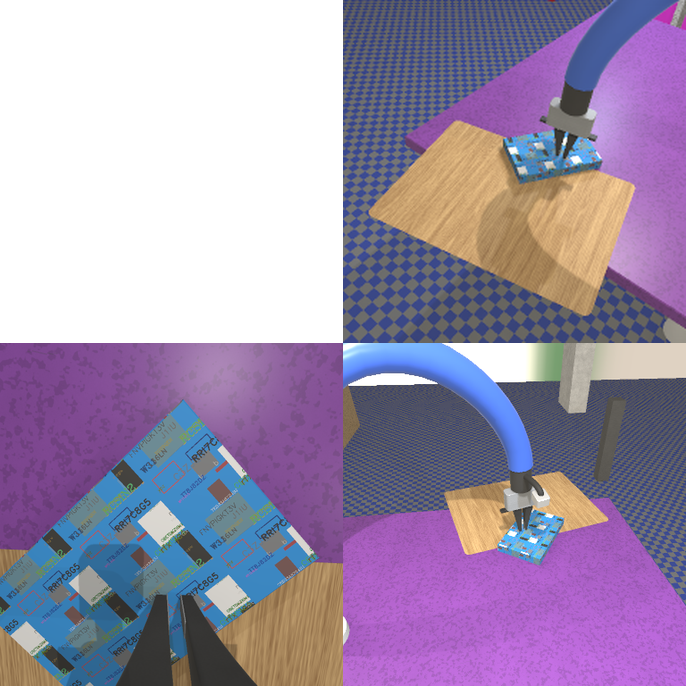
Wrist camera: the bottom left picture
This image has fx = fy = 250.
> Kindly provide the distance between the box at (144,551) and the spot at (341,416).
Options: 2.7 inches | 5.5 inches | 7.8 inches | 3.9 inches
5.5 inches
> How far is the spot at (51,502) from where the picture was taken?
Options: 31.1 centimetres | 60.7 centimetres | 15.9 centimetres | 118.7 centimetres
15.9 centimetres
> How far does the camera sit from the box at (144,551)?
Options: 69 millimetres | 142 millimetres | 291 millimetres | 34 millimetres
142 millimetres
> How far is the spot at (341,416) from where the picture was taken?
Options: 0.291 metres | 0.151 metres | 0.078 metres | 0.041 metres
0.151 metres
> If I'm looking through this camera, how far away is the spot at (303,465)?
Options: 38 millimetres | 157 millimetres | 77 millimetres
157 millimetres
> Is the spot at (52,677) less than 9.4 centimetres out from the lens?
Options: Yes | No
No
